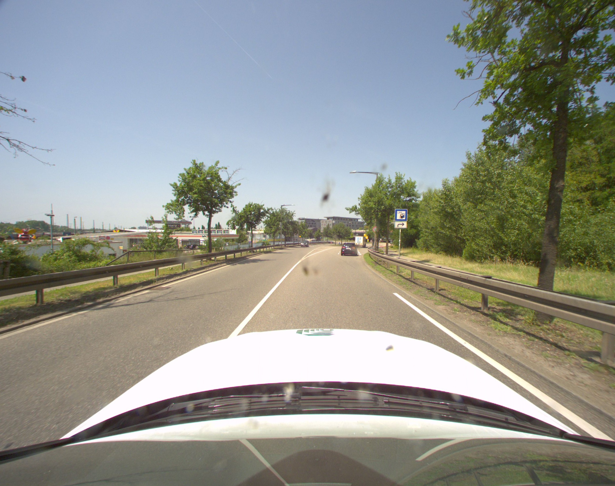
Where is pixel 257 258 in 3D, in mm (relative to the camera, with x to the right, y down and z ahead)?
(-4857, 1487, 20723)

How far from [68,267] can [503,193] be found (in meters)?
21.7

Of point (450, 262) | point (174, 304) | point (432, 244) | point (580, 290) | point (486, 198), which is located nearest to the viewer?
point (174, 304)

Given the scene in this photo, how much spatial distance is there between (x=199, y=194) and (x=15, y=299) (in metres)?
8.70

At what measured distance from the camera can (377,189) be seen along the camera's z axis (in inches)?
610

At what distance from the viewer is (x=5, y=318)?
4.16m

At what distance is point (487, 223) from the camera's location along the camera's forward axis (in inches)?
522

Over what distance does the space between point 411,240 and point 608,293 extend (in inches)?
1671

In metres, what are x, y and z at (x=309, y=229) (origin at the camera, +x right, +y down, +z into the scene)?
(-0.86, -4.07, 78.16)

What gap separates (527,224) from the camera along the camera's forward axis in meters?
11.5

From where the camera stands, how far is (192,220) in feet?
50.2

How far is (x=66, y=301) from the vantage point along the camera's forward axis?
5.37 metres

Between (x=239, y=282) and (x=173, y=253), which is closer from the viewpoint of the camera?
(x=239, y=282)

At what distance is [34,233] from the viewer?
2815 centimetres

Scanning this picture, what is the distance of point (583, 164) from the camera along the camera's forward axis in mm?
21177

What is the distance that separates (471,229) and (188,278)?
50.8 feet

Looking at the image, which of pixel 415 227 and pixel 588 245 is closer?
pixel 588 245

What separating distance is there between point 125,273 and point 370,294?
7508 mm

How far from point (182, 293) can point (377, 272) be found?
320 inches

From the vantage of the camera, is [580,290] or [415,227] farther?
[415,227]

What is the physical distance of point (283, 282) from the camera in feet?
28.6

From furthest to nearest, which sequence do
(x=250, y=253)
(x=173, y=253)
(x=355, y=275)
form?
1. (x=250, y=253)
2. (x=173, y=253)
3. (x=355, y=275)

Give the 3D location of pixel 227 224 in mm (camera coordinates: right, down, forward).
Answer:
(-9539, -1911, 25925)
